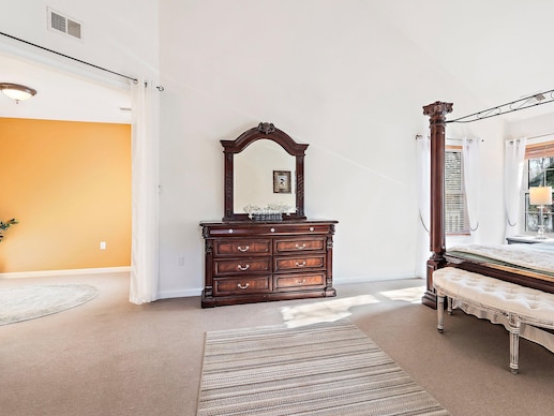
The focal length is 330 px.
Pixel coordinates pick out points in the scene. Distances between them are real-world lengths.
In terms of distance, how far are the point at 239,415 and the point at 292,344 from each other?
3.16 feet

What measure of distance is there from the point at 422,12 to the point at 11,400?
5692 mm

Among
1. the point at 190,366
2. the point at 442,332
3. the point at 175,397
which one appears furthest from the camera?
the point at 442,332

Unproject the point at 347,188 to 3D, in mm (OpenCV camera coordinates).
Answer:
(1045, -287, 4851)

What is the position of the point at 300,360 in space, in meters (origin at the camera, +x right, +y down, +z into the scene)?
(0.18, 1.14, 2.46)

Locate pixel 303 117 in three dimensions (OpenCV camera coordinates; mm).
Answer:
(384, -1257, 4678)

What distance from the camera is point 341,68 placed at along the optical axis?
482 centimetres

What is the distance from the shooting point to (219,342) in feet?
9.34

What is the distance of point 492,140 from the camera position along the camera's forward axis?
5.47 meters

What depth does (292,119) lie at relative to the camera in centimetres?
463

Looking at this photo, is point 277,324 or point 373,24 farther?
point 373,24

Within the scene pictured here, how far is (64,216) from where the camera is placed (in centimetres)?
581

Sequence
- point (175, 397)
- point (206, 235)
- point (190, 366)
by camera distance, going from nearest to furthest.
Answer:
point (175, 397) < point (190, 366) < point (206, 235)

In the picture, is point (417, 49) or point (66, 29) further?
point (417, 49)

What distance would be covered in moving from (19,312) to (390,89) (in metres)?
5.48

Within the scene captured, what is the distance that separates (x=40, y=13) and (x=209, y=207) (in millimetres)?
2430

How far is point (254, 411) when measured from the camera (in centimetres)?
188

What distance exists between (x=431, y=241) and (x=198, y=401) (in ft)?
9.83

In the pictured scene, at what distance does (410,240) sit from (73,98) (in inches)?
207

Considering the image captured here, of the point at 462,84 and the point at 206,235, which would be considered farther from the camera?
the point at 462,84

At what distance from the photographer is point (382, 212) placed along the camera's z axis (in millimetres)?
5011

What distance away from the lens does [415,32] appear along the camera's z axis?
191 inches

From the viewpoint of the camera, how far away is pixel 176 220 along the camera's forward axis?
4287 millimetres
